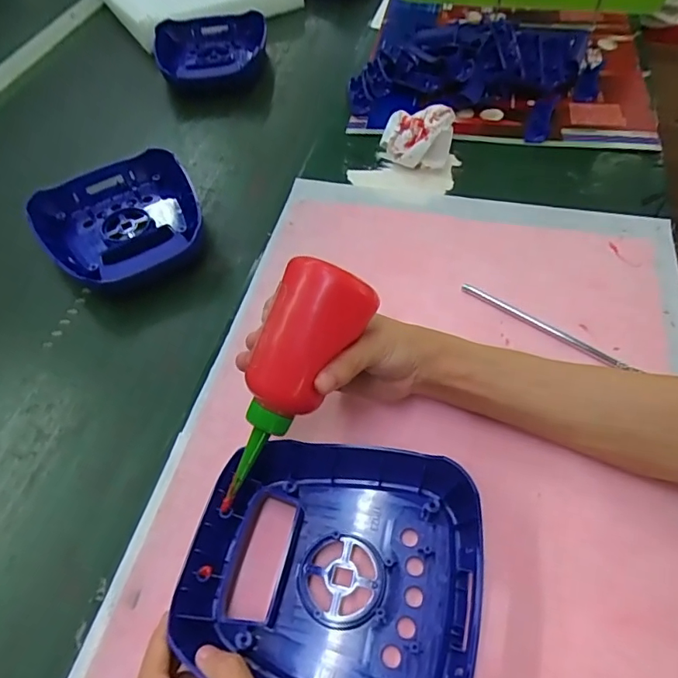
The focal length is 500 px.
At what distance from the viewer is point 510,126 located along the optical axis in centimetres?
60.5

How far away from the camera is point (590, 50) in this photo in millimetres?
688

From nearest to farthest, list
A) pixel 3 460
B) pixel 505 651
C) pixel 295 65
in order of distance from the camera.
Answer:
pixel 505 651 < pixel 3 460 < pixel 295 65

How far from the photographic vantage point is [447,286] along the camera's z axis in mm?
477

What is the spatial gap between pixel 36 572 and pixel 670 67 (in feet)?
4.00

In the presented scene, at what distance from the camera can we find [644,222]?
0.51 m

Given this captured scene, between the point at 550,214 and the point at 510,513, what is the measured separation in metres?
0.32

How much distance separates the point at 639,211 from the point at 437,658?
1.531ft

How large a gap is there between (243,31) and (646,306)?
689 mm

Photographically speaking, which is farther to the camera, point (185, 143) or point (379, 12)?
point (379, 12)

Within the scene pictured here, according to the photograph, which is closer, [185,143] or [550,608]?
[550,608]

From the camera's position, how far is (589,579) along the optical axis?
0.33m

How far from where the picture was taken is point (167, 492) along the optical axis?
0.37m

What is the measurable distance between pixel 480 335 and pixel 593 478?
0.484 ft

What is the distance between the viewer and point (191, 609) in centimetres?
30.2

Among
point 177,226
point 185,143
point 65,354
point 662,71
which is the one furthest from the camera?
point 662,71

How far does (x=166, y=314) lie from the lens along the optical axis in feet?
1.62

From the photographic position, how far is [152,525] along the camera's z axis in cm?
35.3

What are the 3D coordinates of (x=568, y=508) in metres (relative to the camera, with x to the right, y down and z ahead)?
(0.162, 0.120, 0.351)

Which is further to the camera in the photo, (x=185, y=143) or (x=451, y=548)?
(x=185, y=143)

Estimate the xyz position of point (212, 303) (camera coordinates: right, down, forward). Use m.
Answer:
(-0.127, -0.035, 0.498)

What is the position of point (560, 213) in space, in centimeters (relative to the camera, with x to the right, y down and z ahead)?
(23.3, -13.2, 52.2)

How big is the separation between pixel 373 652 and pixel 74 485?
256 millimetres
